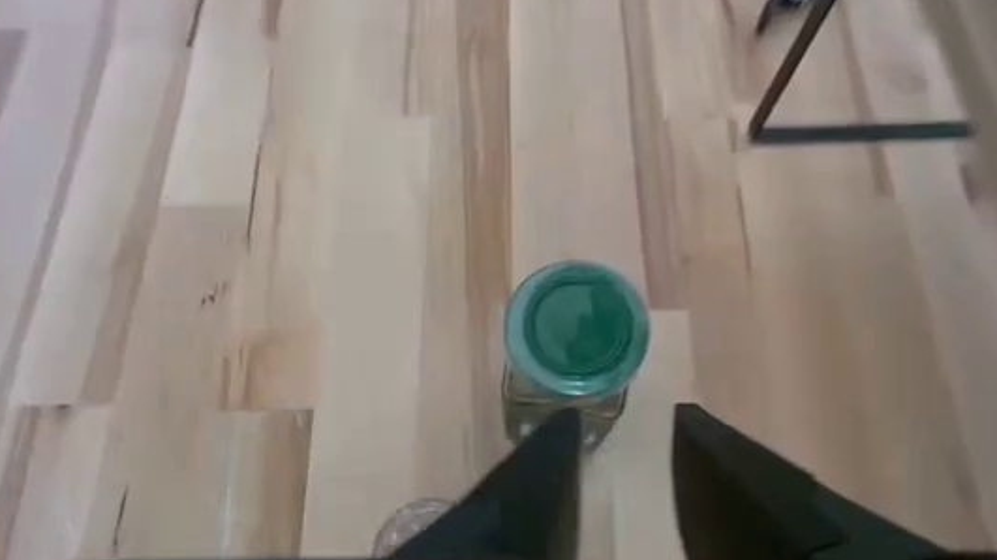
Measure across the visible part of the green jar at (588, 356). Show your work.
True size ≈ 4.2 cm
Edges: (505, 351), (643, 360)
Size in the image = √((643 - 505)² + (360 - 351)²) = 138 px
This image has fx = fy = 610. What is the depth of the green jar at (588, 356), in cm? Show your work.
Distance from the camera = focal length · true size / size in the image = 610 · 4.2 / 138 = 18.6 cm
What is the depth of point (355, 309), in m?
0.299
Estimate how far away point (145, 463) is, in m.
0.266
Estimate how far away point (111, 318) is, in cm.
28.7
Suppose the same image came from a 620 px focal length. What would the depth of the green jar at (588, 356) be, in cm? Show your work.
Distance from the camera = focal length · true size / size in the image = 620 · 4.2 / 138 = 18.9 cm
